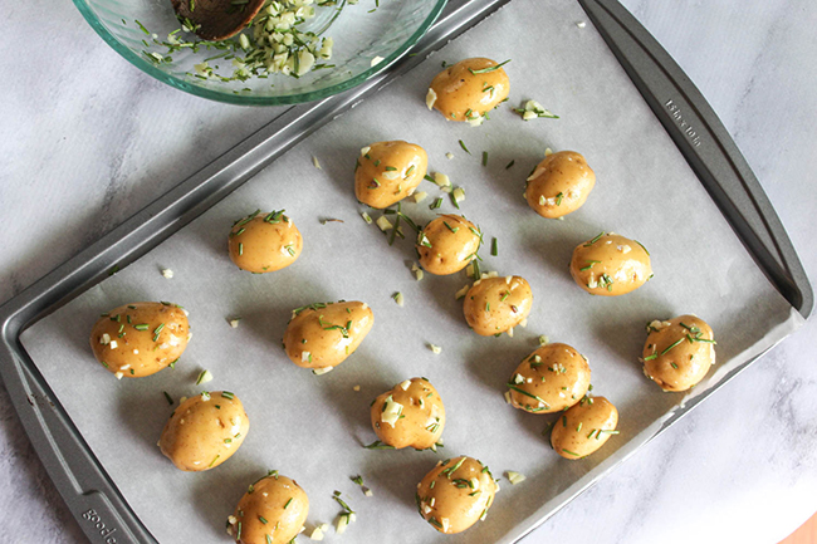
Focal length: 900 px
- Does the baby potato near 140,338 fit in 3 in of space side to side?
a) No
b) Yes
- b
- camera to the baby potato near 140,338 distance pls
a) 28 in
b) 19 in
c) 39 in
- b
